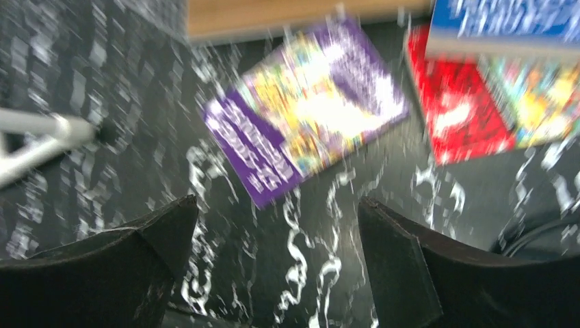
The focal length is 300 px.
Rotate this picture by 180°. Which side is the purple book at (317, 100) on relative to the red book at (470, 133), left or right?

right

Which half of the photo, left or right, would you crop off to keep the red book at (470, 133)?

left

